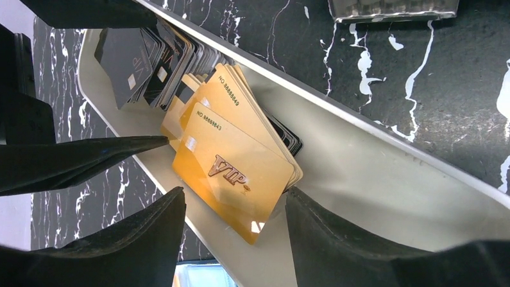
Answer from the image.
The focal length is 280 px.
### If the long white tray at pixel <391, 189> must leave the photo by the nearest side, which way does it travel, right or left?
Right.

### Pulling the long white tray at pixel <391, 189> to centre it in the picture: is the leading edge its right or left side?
Left.

